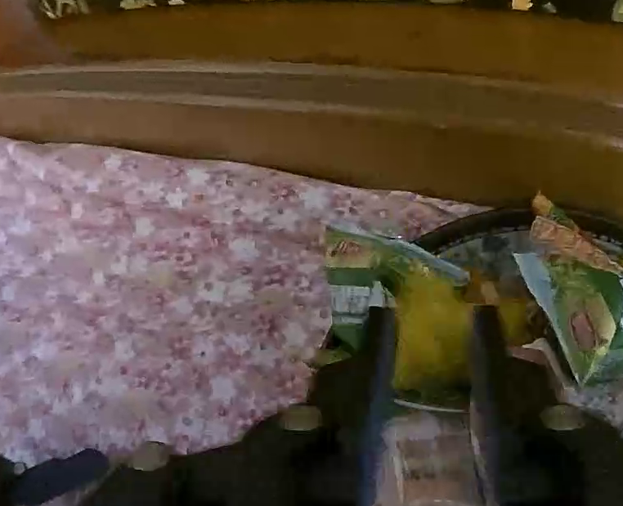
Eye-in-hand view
### For the cloth at column 106, row 282 and point column 277, row 360, which is farther from the camera? If it isn't there, say "none".
The cloth at column 106, row 282.

